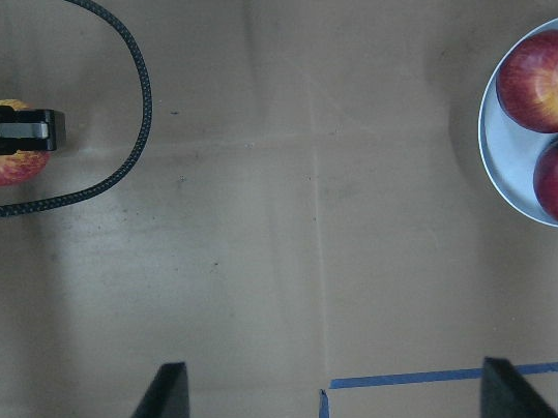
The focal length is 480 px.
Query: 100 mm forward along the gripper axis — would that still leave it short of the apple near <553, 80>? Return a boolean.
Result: true
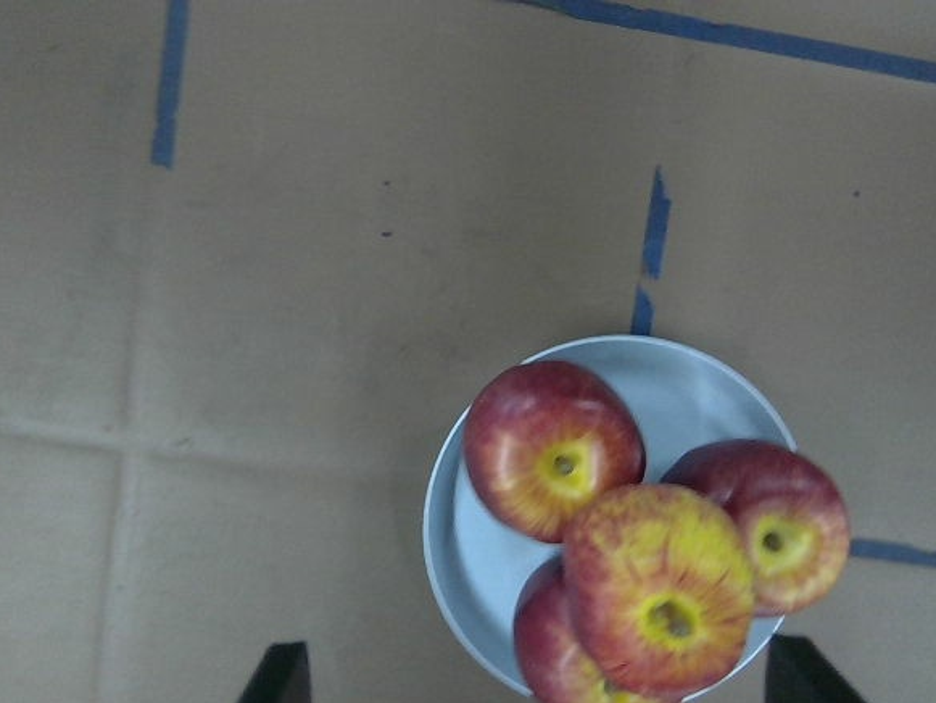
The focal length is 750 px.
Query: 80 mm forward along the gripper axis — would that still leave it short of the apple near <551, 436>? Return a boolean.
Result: true
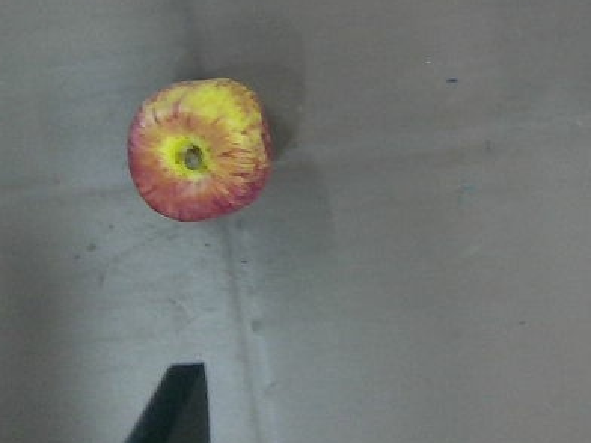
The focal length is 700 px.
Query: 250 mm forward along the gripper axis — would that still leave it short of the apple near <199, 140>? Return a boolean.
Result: false
